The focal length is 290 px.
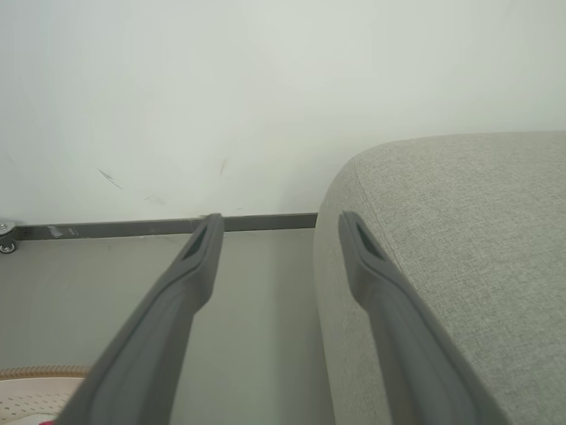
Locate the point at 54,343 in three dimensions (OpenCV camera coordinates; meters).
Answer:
(-0.443, 0.254, 0.517)

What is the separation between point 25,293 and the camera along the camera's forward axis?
0.61 m

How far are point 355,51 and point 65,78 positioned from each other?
0.54 meters

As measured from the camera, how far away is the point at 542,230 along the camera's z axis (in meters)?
0.20

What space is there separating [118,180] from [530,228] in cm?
72.9

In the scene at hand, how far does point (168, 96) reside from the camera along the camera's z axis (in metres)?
0.57

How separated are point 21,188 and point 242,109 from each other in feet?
1.89

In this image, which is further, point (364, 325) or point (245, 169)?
point (245, 169)

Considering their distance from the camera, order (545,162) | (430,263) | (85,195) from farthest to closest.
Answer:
(85,195) > (545,162) > (430,263)

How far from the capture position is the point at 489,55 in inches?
21.44

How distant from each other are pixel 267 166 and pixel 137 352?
617 mm

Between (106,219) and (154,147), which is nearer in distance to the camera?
(154,147)

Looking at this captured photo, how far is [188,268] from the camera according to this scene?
8.4 cm

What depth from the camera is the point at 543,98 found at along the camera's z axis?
0.59 m

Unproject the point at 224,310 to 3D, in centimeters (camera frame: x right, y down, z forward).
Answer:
(-11.7, 20.3, 58.3)

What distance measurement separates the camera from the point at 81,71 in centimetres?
53.1

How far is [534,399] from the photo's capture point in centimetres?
13.6

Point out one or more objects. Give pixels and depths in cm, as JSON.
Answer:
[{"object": "dark baseboard", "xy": [124, 226], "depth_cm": 74.4}]
